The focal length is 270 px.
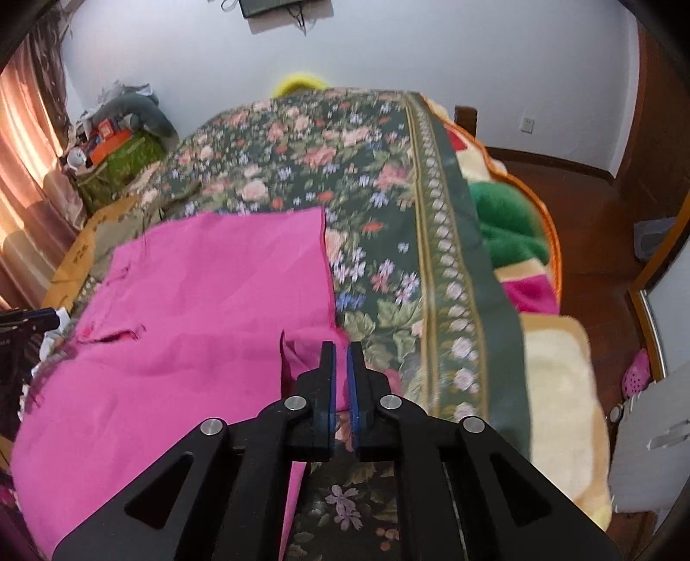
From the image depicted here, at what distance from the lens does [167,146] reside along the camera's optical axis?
4.399 feet

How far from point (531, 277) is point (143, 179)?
47.42 inches

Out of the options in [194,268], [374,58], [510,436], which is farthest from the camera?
[374,58]

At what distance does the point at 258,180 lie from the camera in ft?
1.182

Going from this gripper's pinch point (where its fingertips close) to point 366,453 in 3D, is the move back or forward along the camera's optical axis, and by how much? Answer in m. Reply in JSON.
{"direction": "back", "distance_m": 0.065}

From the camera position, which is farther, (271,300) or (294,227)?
(294,227)

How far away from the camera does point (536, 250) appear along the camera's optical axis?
7.81 inches

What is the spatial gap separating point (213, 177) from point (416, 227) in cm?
49.7

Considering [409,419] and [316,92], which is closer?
[409,419]

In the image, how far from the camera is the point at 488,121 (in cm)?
108.9

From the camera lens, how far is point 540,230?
0.686 ft

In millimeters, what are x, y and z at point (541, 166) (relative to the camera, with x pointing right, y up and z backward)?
(1299, 762, -1199)

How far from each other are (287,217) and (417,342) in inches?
8.63

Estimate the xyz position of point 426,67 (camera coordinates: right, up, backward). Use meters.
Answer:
(0.435, 1.071, -0.918)

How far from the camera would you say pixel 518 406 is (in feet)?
0.363

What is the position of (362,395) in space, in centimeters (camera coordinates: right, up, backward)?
(0.8, -3.6, -8.2)

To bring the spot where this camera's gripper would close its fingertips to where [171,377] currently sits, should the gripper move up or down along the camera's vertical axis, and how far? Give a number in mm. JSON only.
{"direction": "down", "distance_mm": 31}

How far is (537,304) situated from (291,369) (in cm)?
20.1

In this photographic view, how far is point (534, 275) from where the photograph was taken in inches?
7.27

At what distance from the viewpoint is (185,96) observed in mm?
1081

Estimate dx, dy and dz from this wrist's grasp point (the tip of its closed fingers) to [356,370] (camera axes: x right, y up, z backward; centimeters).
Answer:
(0.6, 0.5, 3.3)

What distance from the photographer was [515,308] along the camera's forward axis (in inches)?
5.51

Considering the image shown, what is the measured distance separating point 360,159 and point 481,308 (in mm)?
287

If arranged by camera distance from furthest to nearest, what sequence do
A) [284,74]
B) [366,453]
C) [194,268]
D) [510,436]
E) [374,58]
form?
[284,74] > [374,58] > [194,268] > [510,436] > [366,453]

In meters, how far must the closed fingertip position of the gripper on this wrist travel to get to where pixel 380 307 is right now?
0.070

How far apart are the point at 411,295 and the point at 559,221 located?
1350mm

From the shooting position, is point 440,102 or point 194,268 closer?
point 194,268
